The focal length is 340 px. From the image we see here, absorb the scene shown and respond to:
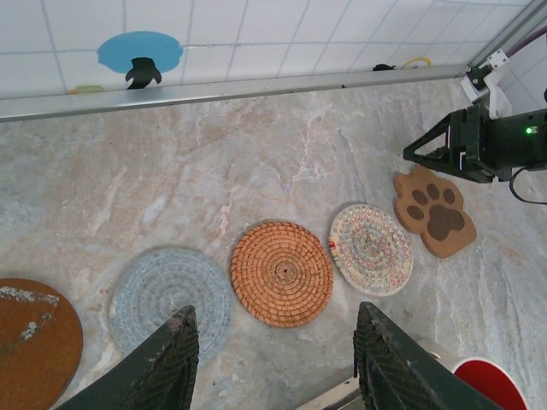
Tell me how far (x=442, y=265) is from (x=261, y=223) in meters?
0.230

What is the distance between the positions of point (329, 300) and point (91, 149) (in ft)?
0.936

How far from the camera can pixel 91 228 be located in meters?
0.303

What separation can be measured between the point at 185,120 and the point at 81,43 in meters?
0.124

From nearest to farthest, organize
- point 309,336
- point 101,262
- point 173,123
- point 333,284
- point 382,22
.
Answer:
point 101,262, point 309,336, point 333,284, point 173,123, point 382,22

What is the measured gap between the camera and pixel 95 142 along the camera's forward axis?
34.0cm

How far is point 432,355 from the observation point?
1.115 ft

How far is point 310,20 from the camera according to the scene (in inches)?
16.40

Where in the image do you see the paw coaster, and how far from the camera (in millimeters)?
(433,212), 429 millimeters

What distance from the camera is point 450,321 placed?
0.374 metres

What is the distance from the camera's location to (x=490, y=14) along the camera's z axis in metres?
0.546

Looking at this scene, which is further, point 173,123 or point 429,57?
point 429,57

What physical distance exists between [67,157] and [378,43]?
450mm

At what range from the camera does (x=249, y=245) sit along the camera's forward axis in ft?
1.100

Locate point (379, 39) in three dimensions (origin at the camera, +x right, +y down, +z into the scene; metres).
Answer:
(0.162, -0.251, 0.500)

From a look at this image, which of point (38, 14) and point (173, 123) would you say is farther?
point (173, 123)

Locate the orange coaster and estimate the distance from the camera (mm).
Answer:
(282, 273), 334 mm

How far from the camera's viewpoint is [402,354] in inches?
2.55

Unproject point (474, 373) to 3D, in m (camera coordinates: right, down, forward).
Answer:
(0.171, 0.141, 0.280)
